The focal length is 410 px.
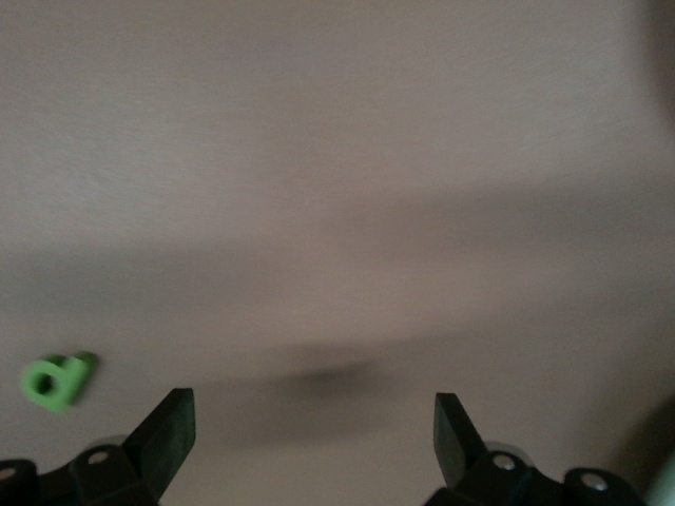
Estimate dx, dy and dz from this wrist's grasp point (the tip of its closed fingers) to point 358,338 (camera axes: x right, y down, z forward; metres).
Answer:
(0.019, -0.021, 0.041)

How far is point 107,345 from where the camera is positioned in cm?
20.7

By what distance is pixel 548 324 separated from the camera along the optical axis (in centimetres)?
20.3

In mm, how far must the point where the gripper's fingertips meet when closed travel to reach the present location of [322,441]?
60

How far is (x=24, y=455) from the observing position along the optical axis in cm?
21.6

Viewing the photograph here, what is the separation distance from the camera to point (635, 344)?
20.4 centimetres

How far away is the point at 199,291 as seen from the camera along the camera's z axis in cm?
20.3

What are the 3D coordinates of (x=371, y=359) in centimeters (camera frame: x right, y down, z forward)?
(1.6, 5.2, 20.7)

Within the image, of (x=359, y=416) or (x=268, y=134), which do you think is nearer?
(x=268, y=134)

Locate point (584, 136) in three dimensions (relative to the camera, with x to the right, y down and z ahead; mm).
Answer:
(114, -57, 190)

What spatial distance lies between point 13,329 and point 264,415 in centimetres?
13.5

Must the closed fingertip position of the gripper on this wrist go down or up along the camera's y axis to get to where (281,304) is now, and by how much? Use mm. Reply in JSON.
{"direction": "up", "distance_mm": 39}

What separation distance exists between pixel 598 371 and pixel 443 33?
18.2 centimetres

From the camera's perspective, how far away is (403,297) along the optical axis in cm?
20.2

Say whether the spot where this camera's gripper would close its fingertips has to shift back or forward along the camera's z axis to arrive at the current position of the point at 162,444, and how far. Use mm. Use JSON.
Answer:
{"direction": "back", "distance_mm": 41}

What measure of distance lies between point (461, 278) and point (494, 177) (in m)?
0.05

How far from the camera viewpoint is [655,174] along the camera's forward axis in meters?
0.19

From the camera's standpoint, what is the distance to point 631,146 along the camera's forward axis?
19.1 centimetres

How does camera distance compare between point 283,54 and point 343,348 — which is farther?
point 343,348

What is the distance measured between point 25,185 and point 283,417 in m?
0.17

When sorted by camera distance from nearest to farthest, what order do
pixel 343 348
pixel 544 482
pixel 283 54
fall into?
pixel 544 482
pixel 283 54
pixel 343 348

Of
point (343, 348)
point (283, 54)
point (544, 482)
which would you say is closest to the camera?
point (544, 482)

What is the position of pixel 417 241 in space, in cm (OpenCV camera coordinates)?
(3.7, -0.8, 19.8)

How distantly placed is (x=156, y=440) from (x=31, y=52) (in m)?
0.18

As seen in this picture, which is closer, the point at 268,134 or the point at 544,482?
the point at 544,482

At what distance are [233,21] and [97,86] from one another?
0.07 m

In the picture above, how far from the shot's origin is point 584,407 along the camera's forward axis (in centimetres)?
20.9
